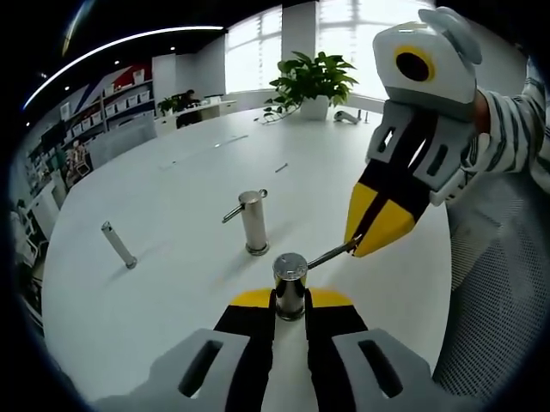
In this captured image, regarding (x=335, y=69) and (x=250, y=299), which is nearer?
(x=250, y=299)

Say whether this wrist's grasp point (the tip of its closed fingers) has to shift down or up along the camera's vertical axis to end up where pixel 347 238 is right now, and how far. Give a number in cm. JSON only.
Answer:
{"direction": "up", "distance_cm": 3.8}

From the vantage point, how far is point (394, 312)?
4.87 inches

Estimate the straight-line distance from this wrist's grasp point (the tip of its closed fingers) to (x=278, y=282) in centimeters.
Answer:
2.3

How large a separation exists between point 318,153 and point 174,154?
1.360 feet

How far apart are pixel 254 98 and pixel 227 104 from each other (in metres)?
0.577

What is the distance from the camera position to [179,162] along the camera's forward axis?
39.6cm

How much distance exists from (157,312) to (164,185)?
267 mm

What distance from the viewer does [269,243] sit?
0.640ft

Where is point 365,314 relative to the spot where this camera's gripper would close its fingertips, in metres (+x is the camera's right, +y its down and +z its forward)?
(0.064, 0.032, 0.011)

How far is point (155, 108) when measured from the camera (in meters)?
3.207

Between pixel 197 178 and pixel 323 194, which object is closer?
pixel 323 194

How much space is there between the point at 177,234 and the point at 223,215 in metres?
0.068

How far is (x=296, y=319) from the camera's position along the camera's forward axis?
0.417 feet

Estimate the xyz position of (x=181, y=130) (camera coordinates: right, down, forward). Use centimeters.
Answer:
(-56.5, -42.7, 78.5)

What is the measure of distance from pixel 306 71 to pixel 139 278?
0.901 m

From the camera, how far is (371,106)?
186.0cm

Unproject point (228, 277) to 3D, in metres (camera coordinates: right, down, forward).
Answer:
(-0.057, 0.065, 0.159)

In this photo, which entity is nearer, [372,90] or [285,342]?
[285,342]

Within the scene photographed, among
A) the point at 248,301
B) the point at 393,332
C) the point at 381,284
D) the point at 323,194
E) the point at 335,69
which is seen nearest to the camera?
the point at 248,301

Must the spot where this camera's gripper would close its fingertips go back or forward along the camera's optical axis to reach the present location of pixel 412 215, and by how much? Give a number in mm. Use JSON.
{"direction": "back", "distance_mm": 24}

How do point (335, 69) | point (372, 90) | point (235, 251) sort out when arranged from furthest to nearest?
point (372, 90) > point (335, 69) > point (235, 251)

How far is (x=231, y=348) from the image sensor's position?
0.160ft

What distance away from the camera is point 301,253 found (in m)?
0.184

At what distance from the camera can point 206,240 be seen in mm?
196

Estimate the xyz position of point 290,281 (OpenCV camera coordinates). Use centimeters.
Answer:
(0.2, 4.0, 9.5)

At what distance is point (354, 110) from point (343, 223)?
1.560m
